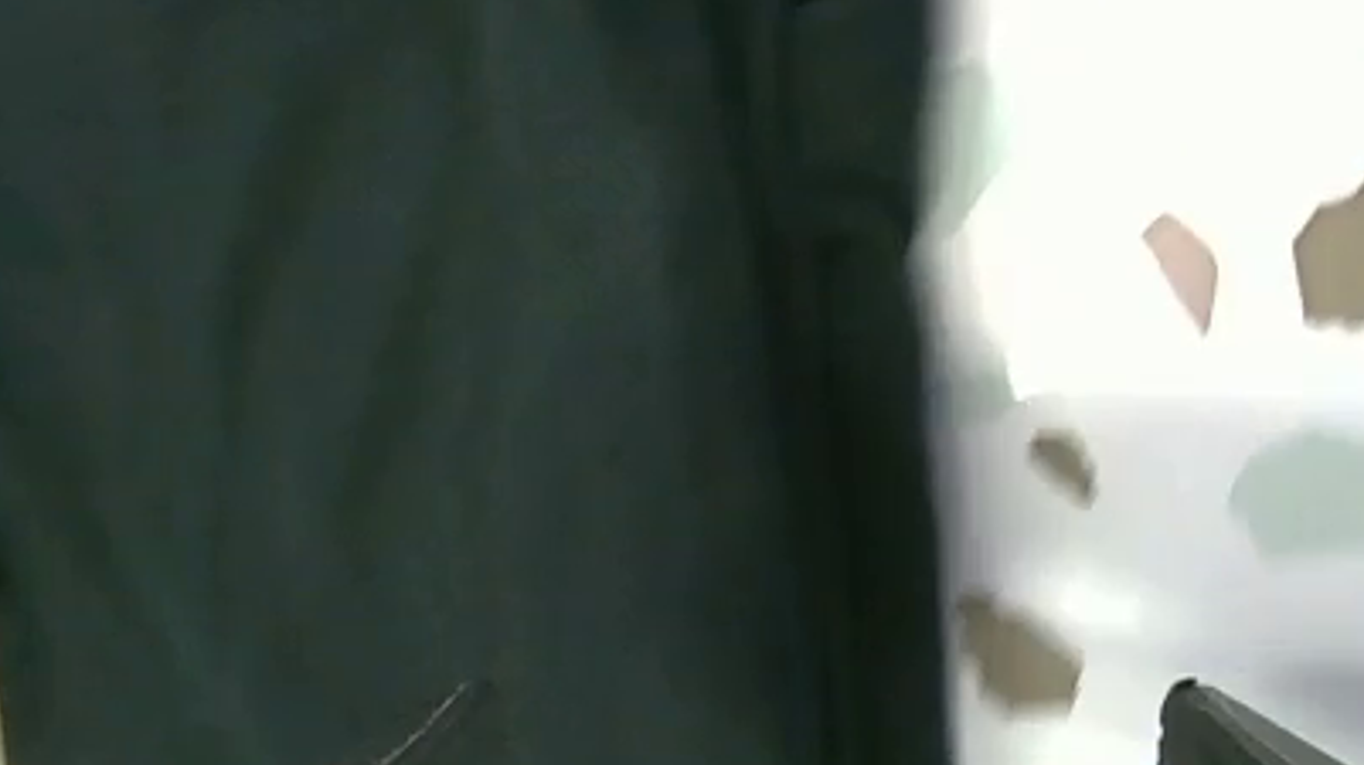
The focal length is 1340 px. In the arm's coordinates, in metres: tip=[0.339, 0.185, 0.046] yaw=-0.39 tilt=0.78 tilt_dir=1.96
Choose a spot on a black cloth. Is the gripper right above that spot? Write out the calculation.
Black cloth: pixel (362, 164)
Going straight down, the gripper lands at: (987, 616)
Error right in the image ≈ -0.096 m
Error up in the image ≈ 0.056 m
Image right, in the arm's axes = (cos(yaw), sin(yaw)) = (cos(-0.39), sin(-0.39)) = (0.925, -0.380)
Image up, in the arm's axes = (-sin(yaw), cos(yaw)) = (0.380, 0.925)
Move = error right × image right + error up × image up = -0.096 × (0.925, -0.380) + 0.056 × (0.380, 0.925) = (-0.068, 0.088) m
Target = tip + move = (0.339, 0.185) + (-0.068, 0.088) = (0.271, 0.273) m
Length of the move = √((-0.068)² + 0.088²) = 0.111 m
Lined up (within 0.02 m)? 0.111 ≥ 0.02, so no
